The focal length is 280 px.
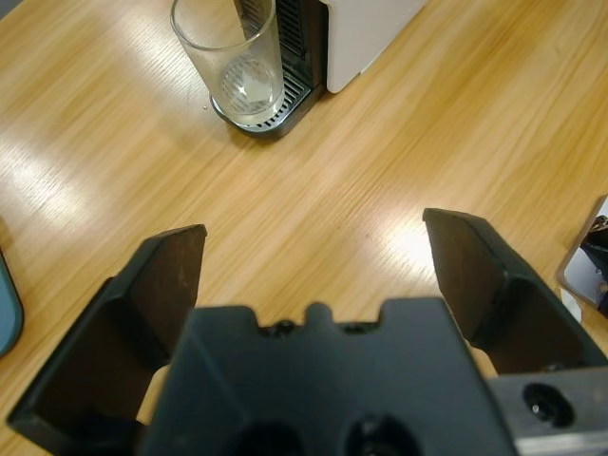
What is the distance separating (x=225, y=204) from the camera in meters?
0.276

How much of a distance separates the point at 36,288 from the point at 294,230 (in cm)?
25.1

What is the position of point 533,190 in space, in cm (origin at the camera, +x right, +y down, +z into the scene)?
(21.7, -5.4, 27.2)

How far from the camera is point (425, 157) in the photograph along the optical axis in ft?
0.925

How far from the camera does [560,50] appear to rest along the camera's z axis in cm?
30.5

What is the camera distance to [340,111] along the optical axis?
29.4 centimetres

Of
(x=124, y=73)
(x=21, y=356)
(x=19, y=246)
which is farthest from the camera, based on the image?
(x=124, y=73)

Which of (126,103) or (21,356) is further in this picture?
(126,103)

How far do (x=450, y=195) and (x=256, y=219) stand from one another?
189mm

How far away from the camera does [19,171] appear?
0.287 meters

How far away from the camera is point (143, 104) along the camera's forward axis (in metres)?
0.300

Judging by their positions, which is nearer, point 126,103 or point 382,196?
point 382,196

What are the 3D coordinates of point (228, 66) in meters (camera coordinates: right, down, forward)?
(-0.058, -0.128, 0.200)

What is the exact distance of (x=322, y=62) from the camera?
0.250 metres

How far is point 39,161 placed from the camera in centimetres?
28.9

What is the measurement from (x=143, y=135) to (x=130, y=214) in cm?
8.6

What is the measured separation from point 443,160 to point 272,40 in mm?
189

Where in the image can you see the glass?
(230, 57)
